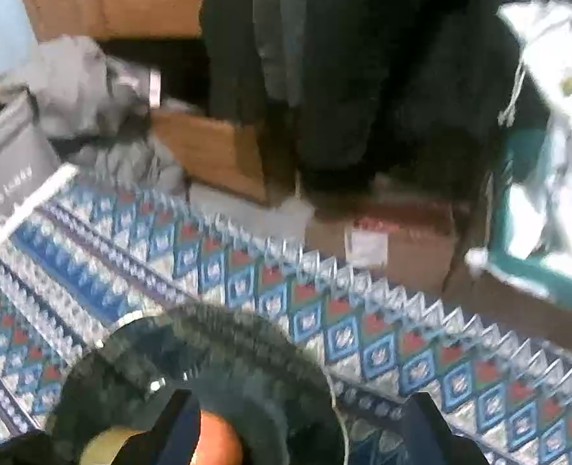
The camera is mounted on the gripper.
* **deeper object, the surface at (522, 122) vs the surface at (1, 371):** surface at (522, 122)
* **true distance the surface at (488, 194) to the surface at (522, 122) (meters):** 0.129
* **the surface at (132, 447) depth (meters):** 0.078
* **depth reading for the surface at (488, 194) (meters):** 0.500
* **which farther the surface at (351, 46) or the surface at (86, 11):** surface at (86, 11)
